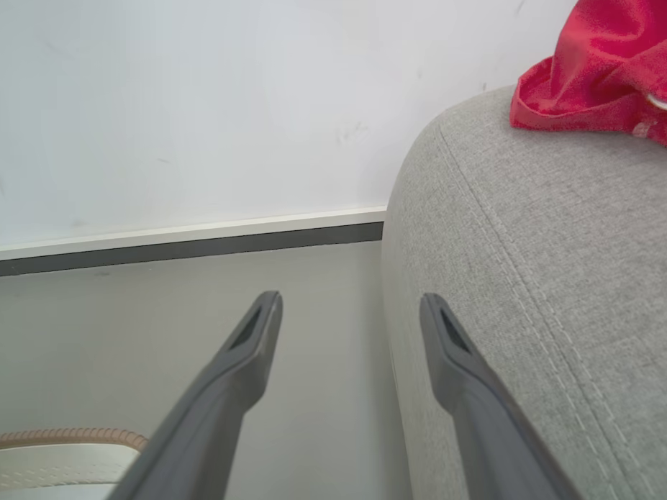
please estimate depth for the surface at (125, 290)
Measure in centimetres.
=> ~58.1 centimetres
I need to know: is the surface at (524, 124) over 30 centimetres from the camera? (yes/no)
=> No
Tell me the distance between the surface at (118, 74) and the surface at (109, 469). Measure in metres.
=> ~0.428 metres
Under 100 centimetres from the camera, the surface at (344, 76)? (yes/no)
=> Yes
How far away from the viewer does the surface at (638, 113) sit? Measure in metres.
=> ~0.141 metres
